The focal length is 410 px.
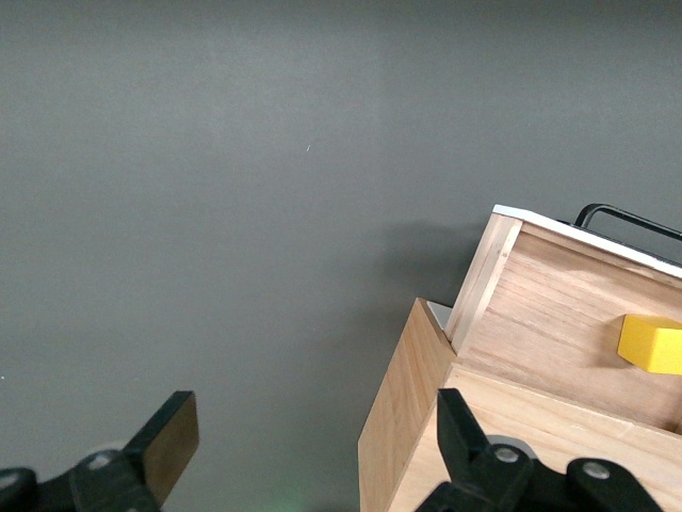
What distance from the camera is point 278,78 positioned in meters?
0.521

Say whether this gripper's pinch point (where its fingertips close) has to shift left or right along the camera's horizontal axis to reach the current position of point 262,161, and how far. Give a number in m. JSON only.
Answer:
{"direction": "left", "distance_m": 0.098}

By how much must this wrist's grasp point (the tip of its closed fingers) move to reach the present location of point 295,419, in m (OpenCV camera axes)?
(-0.066, 0.186, 0.478)

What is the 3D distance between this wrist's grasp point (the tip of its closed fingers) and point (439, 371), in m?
0.280

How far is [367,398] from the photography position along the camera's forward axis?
632mm

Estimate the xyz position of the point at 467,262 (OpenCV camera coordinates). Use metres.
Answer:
(0.172, 0.003, 0.579)

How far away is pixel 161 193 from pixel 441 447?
52.3 cm

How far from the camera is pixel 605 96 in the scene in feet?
1.713

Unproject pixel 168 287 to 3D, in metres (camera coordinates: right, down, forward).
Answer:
(-0.252, 0.039, 0.591)

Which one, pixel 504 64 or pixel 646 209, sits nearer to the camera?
pixel 504 64

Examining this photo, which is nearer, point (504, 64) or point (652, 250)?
point (504, 64)

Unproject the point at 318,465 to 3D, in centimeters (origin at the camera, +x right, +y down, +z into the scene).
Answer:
(-4.2, 33.1, 66.4)

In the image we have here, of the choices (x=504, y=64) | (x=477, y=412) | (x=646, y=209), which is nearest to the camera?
(x=477, y=412)

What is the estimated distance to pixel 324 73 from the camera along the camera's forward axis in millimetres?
519

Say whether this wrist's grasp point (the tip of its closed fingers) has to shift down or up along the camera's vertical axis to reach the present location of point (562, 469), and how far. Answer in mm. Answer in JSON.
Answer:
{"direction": "down", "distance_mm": 148}

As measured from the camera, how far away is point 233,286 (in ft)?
1.934

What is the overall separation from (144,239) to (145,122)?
15.7cm

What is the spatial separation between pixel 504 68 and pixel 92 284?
63.3 centimetres

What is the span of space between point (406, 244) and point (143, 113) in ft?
1.274

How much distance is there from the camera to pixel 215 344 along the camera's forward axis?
2.009 feet

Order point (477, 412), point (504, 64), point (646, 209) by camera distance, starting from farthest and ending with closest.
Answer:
point (646, 209) > point (504, 64) > point (477, 412)

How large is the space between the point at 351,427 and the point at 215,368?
0.748 ft

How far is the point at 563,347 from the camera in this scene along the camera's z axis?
0.466m

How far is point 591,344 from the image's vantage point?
465 millimetres

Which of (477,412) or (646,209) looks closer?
(477,412)

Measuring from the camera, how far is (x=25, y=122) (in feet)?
1.761
